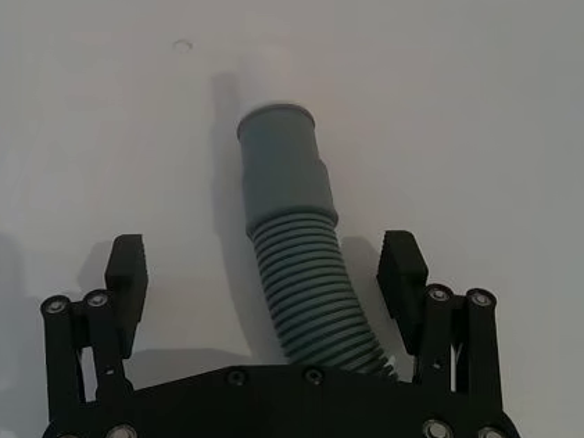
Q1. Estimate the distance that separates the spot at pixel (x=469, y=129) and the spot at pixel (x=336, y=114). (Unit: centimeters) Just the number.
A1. 4.7

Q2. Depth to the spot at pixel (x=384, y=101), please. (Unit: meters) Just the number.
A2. 0.197

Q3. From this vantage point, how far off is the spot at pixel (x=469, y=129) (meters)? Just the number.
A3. 0.195

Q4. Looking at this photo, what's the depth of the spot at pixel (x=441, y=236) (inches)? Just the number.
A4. 7.0

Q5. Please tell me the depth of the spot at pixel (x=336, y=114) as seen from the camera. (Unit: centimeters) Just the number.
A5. 19.4

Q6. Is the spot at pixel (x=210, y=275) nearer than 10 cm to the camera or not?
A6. no

